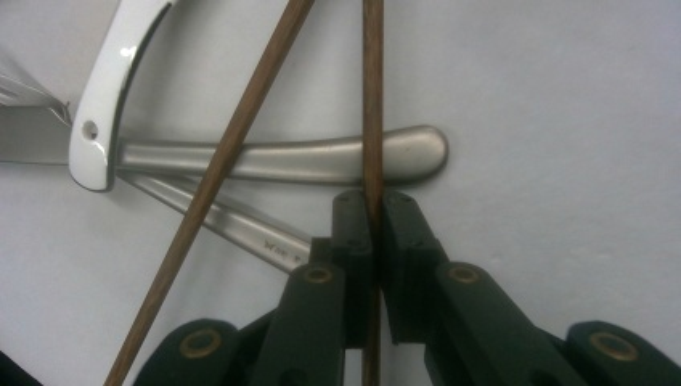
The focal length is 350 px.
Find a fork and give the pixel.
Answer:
(224, 221)

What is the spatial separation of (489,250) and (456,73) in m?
0.058

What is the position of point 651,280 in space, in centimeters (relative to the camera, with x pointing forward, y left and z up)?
(10.1, -9.1, -2.6)

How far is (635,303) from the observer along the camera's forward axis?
4.01 inches

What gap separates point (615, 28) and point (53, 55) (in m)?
0.203

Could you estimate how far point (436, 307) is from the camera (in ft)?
0.219

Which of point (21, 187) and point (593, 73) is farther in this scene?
point (21, 187)

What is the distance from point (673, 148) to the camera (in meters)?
0.101

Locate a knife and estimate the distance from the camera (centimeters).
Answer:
(322,160), 11.2 centimeters

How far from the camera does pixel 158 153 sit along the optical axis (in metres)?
0.118

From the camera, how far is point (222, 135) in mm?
127

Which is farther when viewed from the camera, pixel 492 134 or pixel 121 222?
pixel 121 222

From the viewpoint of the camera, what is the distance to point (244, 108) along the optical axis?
0.373ft

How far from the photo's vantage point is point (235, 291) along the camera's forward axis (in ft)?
0.405

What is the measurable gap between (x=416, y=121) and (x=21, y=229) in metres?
0.161

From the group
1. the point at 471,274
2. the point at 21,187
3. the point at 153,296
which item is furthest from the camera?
the point at 21,187

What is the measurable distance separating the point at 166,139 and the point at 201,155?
2.5 centimetres

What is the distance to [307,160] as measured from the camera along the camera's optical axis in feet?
0.369

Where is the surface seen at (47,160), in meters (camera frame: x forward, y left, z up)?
(0.124, 0.105, 0.012)
